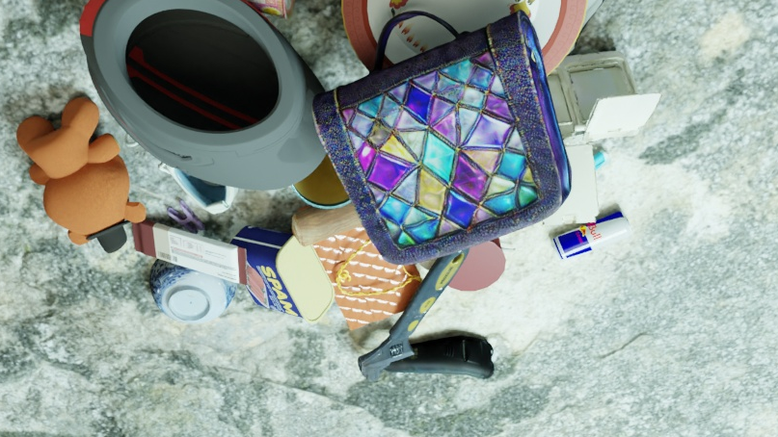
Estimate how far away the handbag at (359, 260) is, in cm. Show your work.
Edges: (307, 207), (375, 322)
True size: about 16.4 cm
Size in the image = sqrt((375 - 307)^2 + (322 - 207)^2) = 134 px
Focal length: about 880 px
Depth = focal length * true size / size in the image = 880 * 16.4 / 134 = 107.7 cm
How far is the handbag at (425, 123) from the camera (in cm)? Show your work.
Edges: (343, 187), (553, 104)
True size: about 21.0 cm
Size in the image = sqrt((553 - 343)^2 + (187 - 104)^2) = 226 px
Depth = focal length * true size / size in the image = 880 * 21.0 / 226 = 81.8 cm
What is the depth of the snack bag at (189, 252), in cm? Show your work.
Edges: (132, 232), (244, 267)
True size: about 14.1 cm
Size in the image = sqrt((244 - 132)^2 + (267 - 232)^2) = 117 px
Depth = focal length * true size / size in the image = 880 * 14.1 / 117 = 106.1 cm
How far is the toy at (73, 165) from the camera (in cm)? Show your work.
Edges: (65, 105), (123, 245)
True size: about 16.9 cm
Size in the image = sqrt((123 - 65)^2 + (245 - 105)^2) = 152 px
Depth = focal length * true size / size in the image = 880 * 16.9 / 152 = 97.8 cm
